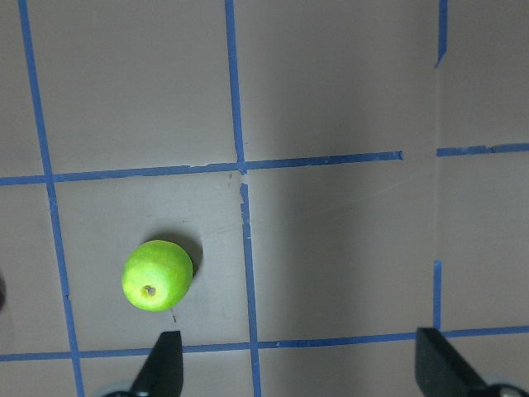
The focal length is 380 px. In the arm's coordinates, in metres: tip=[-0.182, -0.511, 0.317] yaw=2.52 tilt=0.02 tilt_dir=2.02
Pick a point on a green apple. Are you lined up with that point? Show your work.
Green apple: at (157, 275)
Where the gripper would land: (274, 214)
Gap right in the image ~ -0.130 m
Gap up in the image ~ -0.055 m
Image right, in the arm's axes = (cos(yaw), sin(yaw)) = (cos(2.52), sin(2.52)) = (-0.813, 0.582)
Image up, in the arm's axes = (-sin(yaw), cos(yaw)) = (-0.582, -0.813)
Move = gap right * image right + gap up * image up = -0.130 * (-0.813, 0.582) + (-0.055) * (-0.582, -0.813) = (0.138, -0.031) m
New position = tip + move = (-0.182, -0.511) + (0.138, -0.031) = (-0.044, -0.542) m
Length of the move = sqrt(0.138**2 + (-0.031)**2) = 0.141 m
Lined up (within 0.02 m)? 0.141 >= 0.02, so no
